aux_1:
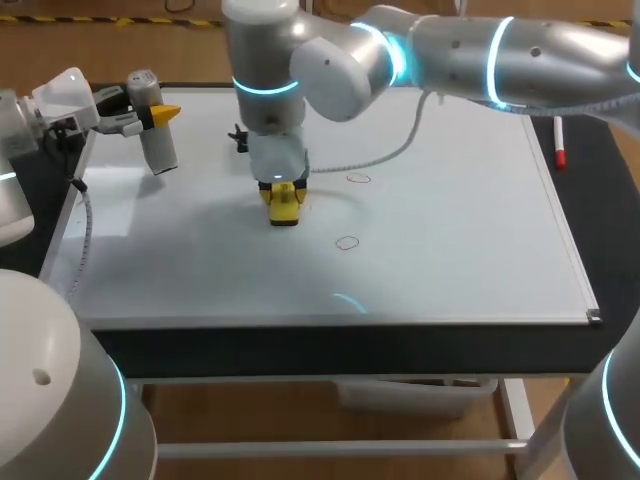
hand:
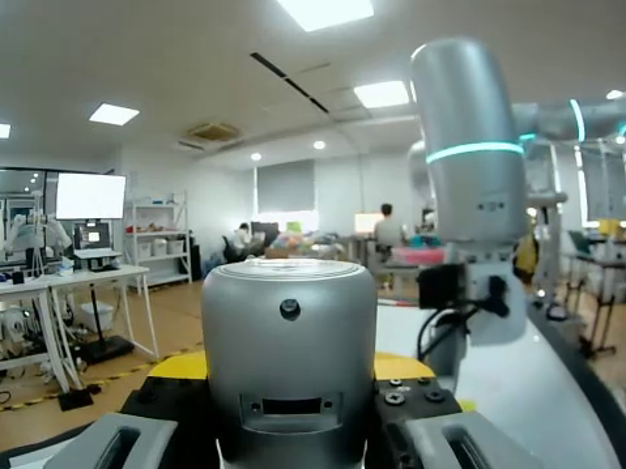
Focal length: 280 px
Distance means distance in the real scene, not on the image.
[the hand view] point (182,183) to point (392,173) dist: 13.5 feet
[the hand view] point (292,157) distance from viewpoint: 18.0 feet
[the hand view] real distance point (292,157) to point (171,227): 9.1 feet
